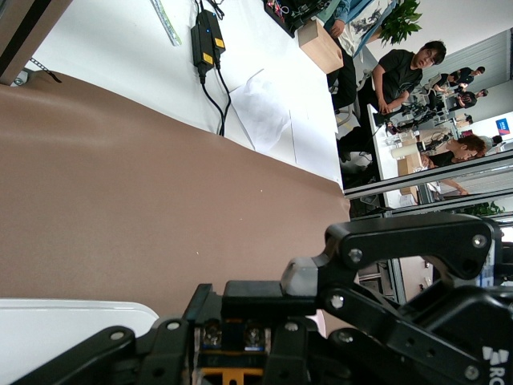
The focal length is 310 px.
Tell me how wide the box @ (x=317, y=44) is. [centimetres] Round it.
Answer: about 13 centimetres
